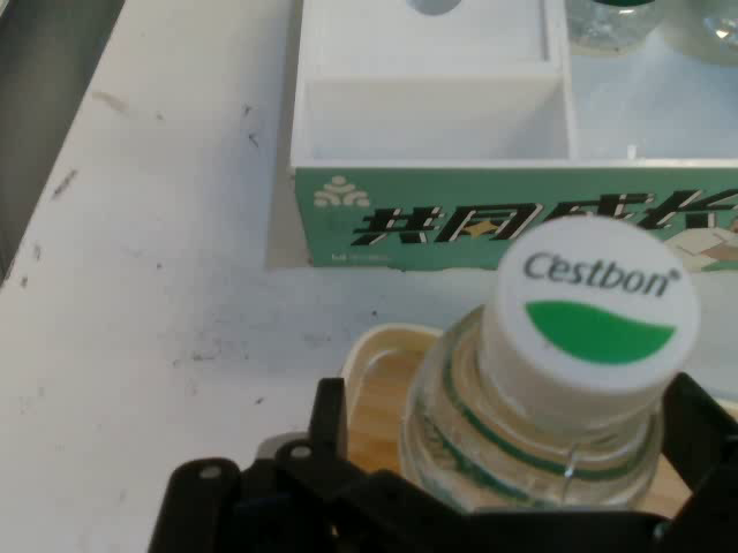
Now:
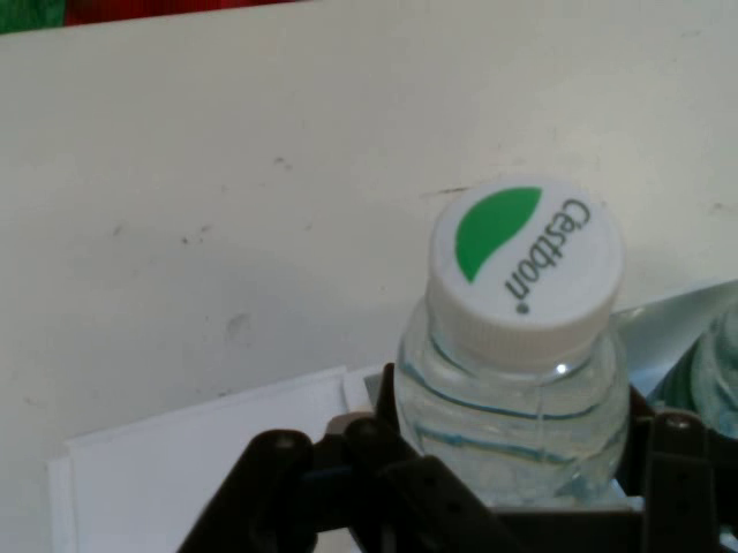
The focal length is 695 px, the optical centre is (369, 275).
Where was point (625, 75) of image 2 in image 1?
out of view
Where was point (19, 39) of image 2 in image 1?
out of view
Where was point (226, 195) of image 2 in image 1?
out of view
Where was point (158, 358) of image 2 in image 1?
out of view
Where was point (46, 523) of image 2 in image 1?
out of view
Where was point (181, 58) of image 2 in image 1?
out of view
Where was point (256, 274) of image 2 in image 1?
out of view
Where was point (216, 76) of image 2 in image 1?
out of view
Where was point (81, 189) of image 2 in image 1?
out of view
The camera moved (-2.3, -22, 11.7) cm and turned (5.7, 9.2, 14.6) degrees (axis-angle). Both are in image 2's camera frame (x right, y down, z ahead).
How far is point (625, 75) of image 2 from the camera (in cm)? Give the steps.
Same point in image 1: out of view, so can't triangulate
Depth ≈ 42.7 cm
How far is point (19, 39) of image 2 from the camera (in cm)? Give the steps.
Same point in image 1: out of view, so can't triangulate
Depth ≈ 47.0 cm
